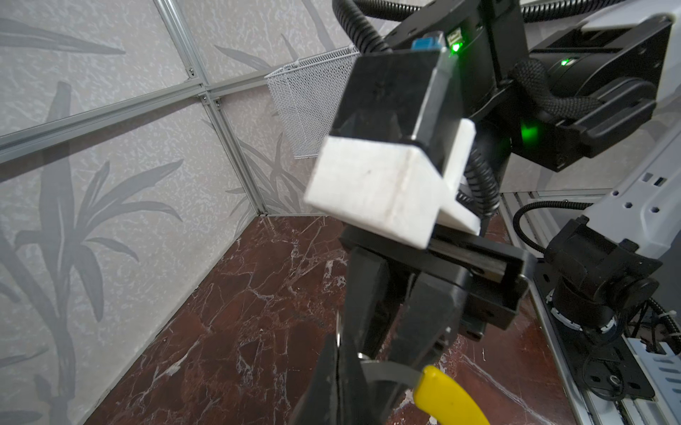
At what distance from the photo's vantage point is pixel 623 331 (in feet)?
1.045

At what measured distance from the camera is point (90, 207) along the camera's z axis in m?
0.449

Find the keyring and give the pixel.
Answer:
(391,370)

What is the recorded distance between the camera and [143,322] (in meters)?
0.522

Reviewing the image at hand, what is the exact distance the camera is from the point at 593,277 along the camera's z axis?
274 mm

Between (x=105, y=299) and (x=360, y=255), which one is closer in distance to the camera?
(x=360, y=255)

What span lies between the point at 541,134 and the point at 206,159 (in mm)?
738

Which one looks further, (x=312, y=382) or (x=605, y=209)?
(x=605, y=209)

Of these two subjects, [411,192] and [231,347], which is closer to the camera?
[411,192]

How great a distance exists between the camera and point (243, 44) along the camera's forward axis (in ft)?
1.903

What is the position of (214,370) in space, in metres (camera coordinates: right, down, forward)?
(-0.221, 0.263, 0.422)

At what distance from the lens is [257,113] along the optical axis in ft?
2.209

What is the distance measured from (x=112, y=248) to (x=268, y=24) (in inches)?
21.96

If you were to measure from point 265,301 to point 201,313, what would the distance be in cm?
14.9

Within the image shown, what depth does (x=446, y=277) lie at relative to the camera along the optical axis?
110 mm

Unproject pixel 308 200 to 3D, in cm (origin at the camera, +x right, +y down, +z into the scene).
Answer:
(-1.0, -0.3, 7.7)

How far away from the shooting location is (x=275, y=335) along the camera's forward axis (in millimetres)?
447

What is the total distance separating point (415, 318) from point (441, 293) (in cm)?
1.6
